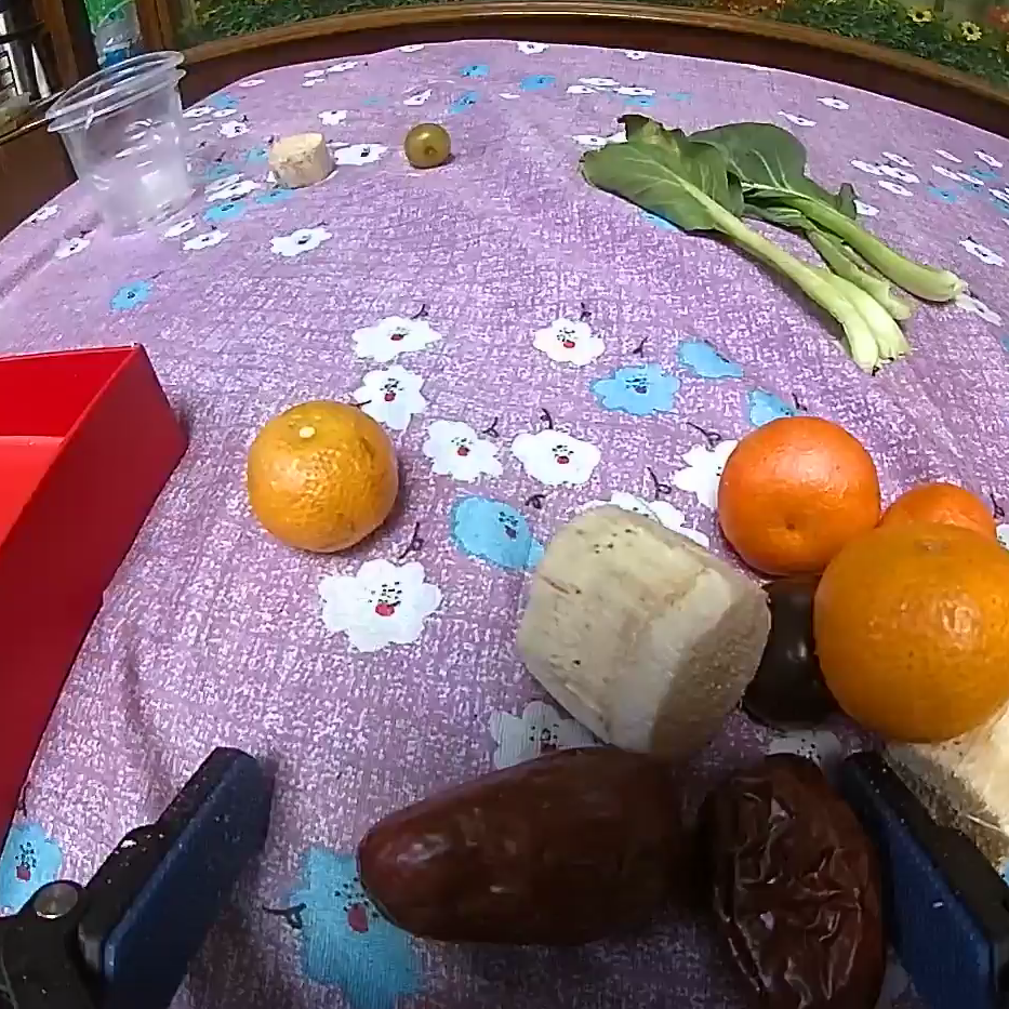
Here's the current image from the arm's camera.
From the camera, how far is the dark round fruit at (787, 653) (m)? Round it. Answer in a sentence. Along the camera's viewing axis, the dark round fruit at (787, 653) is 0.11 m out.
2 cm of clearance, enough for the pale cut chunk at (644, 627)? No.
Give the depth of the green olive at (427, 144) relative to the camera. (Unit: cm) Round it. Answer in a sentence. Relative to the camera, the green olive at (427, 144) sits at a depth of 27 cm.
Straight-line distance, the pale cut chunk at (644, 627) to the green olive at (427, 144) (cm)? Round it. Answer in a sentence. The distance of the pale cut chunk at (644, 627) from the green olive at (427, 144) is about 28 cm.
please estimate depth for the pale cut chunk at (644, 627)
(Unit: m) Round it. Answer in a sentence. Along the camera's viewing axis, the pale cut chunk at (644, 627) is 0.09 m out.
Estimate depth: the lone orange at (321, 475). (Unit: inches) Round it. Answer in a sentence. Seen from the camera, the lone orange at (321, 475) lies at a depth of 5 in.
